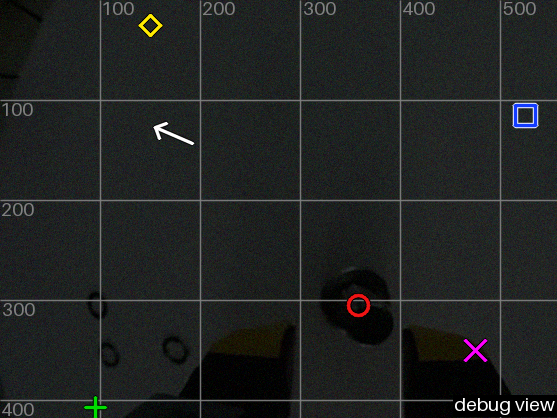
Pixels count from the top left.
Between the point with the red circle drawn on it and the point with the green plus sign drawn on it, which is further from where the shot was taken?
It would be the point with the green plus sign drawn on it.

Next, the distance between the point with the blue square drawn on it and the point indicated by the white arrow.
25.4 cm or so.

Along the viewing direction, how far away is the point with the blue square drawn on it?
Looks like 17.4 cm.

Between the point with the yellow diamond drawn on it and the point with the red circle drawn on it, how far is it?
The distance is about 24.5 cm.

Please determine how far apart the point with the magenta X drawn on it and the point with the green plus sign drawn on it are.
About 24.8 cm.

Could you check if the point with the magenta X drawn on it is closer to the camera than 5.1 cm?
no

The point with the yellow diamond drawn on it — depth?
21.7 cm.

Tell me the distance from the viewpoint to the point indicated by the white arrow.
About 20.3 cm from the camera.

